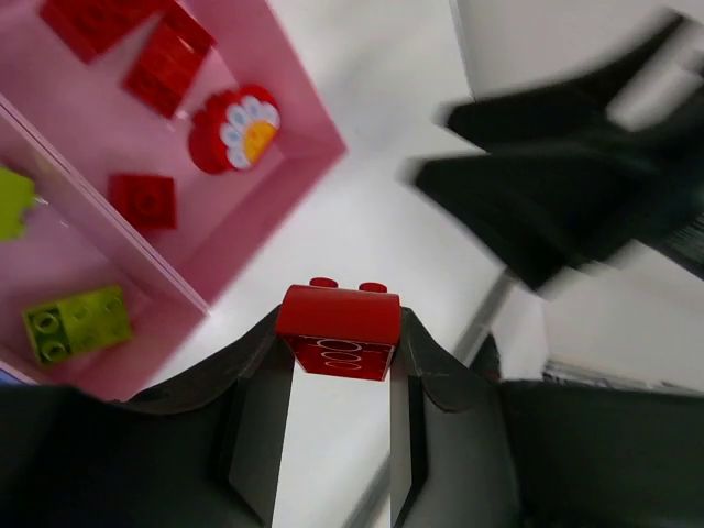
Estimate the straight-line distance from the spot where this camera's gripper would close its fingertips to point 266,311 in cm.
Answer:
21.5

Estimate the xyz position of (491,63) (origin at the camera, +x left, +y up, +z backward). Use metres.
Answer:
(-0.194, 0.285, -0.597)

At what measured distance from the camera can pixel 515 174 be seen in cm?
17.2

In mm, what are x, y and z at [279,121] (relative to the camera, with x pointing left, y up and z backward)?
(53, 107, -314)

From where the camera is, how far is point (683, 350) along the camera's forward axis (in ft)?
2.344

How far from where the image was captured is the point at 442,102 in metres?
0.520

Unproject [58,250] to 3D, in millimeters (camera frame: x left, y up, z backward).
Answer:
(163, 10, -238)

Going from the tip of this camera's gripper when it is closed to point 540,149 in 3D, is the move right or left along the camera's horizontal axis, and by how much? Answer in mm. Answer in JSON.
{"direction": "right", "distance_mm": 80}

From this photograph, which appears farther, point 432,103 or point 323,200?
point 432,103

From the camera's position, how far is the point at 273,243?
0.353 metres

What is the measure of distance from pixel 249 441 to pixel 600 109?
23.5 centimetres

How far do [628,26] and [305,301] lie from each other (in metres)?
0.570

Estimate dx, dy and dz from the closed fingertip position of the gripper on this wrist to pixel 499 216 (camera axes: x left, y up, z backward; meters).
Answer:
(-0.069, 0.039, -0.035)

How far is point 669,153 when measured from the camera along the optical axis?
0.473 ft

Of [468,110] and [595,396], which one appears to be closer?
[595,396]

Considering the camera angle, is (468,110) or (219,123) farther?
(219,123)

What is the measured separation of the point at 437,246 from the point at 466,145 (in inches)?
5.79

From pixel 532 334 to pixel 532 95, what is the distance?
68.1 cm

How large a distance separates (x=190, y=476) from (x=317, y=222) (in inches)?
13.16

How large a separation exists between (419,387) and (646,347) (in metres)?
0.854

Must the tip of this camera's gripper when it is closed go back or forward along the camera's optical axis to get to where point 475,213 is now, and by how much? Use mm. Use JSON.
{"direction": "forward", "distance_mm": 39}

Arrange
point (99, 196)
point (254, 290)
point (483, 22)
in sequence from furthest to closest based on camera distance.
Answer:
point (483, 22) > point (254, 290) > point (99, 196)

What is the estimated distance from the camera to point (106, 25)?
0.747 ft

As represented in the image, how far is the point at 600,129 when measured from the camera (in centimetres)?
22.7

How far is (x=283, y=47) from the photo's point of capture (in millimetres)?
263

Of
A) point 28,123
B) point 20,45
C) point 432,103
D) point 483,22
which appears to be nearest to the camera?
point 28,123

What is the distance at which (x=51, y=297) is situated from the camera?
0.238m
